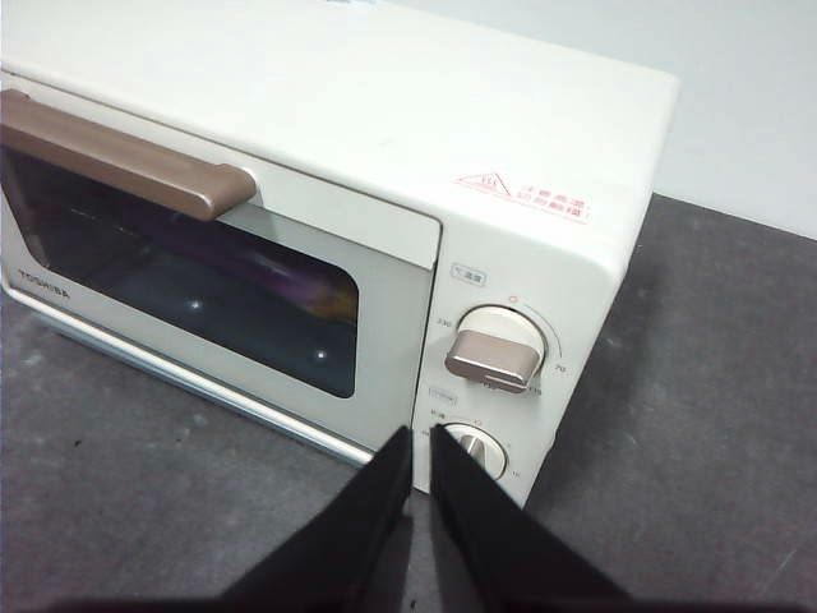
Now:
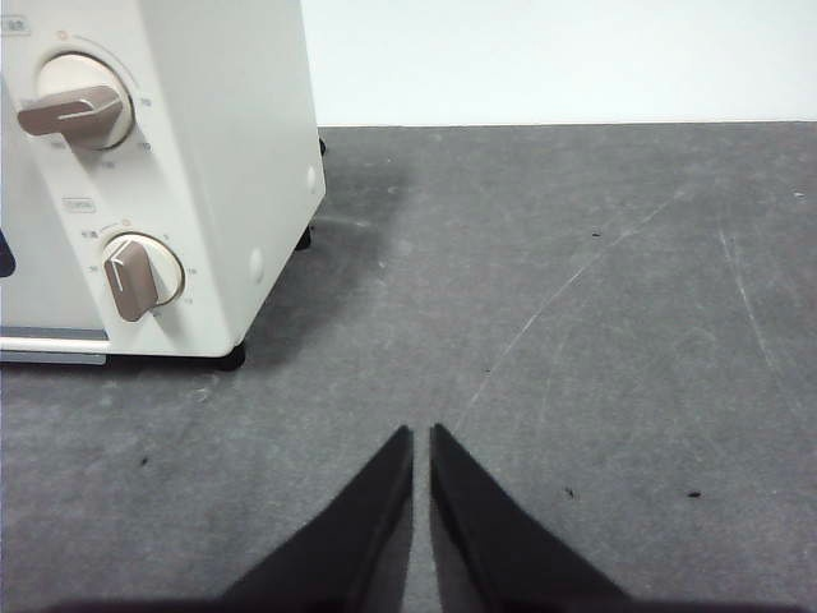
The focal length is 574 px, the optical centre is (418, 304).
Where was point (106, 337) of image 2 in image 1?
hidden
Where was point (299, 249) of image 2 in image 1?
hidden
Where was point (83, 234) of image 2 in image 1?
[432, 411]
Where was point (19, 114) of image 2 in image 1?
[449, 358]
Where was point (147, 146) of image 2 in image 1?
[538, 392]
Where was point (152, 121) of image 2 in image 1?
[556, 381]
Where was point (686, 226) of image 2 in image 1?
out of view
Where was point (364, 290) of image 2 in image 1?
[614, 443]
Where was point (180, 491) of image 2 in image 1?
out of view
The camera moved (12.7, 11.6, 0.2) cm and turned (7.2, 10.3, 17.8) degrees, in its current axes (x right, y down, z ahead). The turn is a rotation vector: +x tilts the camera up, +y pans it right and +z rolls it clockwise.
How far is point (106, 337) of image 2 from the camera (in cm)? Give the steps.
Same point in image 1: hidden, so can't triangulate
Depth by eye: about 29.2 cm
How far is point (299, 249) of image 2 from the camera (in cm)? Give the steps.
Same point in image 1: hidden, so can't triangulate
Depth by eye: about 43.6 cm
